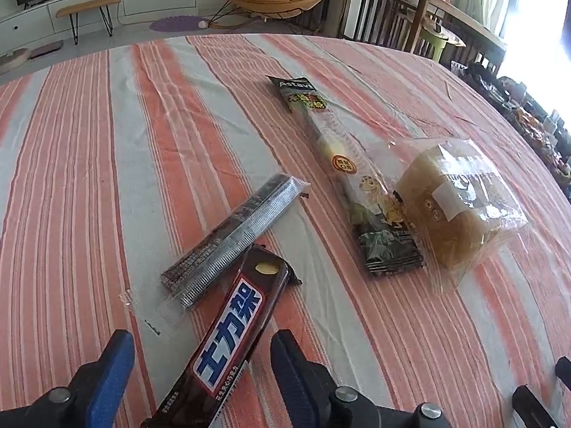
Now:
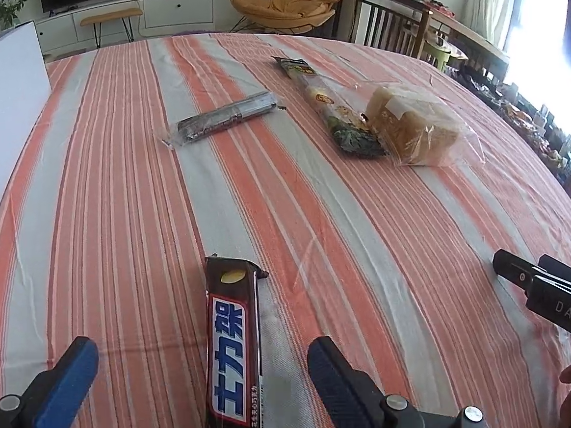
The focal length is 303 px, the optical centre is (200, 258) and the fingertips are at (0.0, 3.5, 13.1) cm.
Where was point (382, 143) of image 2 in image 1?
[419, 246]
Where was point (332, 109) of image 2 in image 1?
[355, 185]
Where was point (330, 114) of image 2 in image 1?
[354, 198]
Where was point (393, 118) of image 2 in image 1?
[440, 214]
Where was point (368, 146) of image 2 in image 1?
[401, 254]
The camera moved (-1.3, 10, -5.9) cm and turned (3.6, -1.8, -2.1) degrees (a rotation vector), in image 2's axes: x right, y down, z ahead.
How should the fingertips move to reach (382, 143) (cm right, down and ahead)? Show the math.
Same point in image 1: (419, 246)
Lens distortion: too large to triangulate
Depth by eye ≈ 19.8 cm
Right of the camera ≈ 14.6 cm
Down from the camera ≈ -9.2 cm
From the fingertips = (right, down, depth) − fingertips = (14.6, -9.2, 19.8) − (0.0, 3.5, 13.1) = (14.6, -12.7, 6.7) cm
Is that point where the fingertips would close? no
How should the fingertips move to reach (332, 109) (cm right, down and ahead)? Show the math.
Same point in image 1: (355, 185)
Lens distortion: too large to triangulate
Depth by eye ≈ 22.4 cm
Right of the camera ≈ 11.7 cm
Down from the camera ≈ -13.1 cm
From the fingertips = (right, down, depth) − fingertips = (11.7, -13.1, 22.4) − (0.0, 3.5, 13.1) = (11.7, -16.6, 9.3) cm
Is that point where the fingertips would close? no
